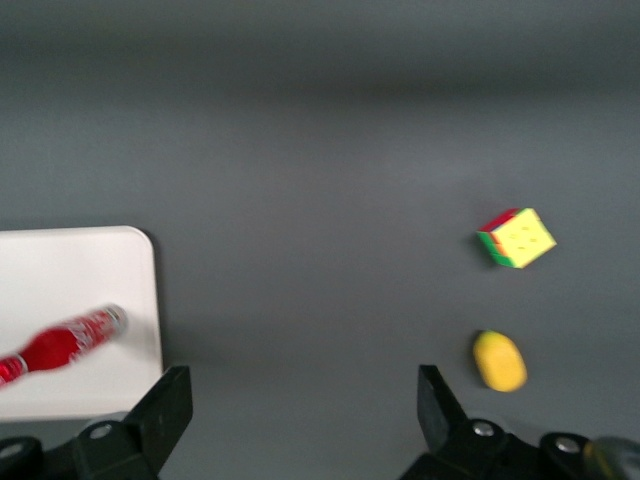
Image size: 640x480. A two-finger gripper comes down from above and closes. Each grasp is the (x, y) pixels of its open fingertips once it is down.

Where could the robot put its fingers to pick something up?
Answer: [[499, 268], [513, 203]]

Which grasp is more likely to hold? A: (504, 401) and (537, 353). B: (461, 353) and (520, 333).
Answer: B

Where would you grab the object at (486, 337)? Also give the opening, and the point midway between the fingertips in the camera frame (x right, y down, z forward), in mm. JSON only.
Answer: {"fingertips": [[472, 367], [519, 351]], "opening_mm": 68, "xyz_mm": [231, 160, 515]}

